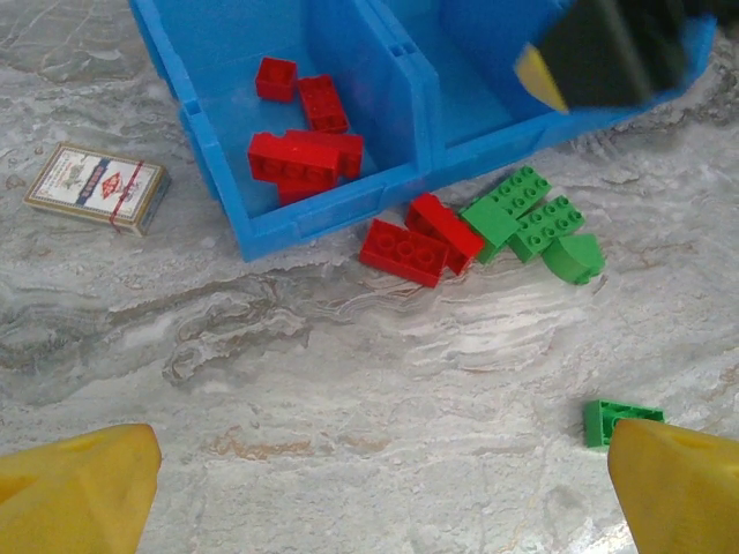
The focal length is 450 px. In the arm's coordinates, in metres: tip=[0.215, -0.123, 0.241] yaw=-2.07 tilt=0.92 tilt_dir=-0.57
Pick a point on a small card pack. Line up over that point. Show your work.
Small card pack: pixel (98, 188)
Going straight down, the gripper lands at: (345, 488)
Error right in the image ≈ -0.201 m
Error up in the image ≈ 0.207 m
Image right, in the arm's axes = (cos(yaw), sin(yaw)) = (cos(-2.07), sin(-2.07)) = (-0.479, -0.878)
Image up, in the arm's axes = (-sin(yaw), cos(yaw)) = (0.878, -0.479)
Move = error right × image right + error up × image up = -0.201 × (-0.479, -0.878) + 0.207 × (0.878, -0.479) = (0.278, 0.077) m
Goal = tip + move = (0.215, -0.123) + (0.278, 0.077) = (0.493, -0.046) m
Distance to move = √(0.278² + 0.077²) = 0.288 m
Already lined up (within 0.02 m)? 0.288 ≥ 0.02, so no
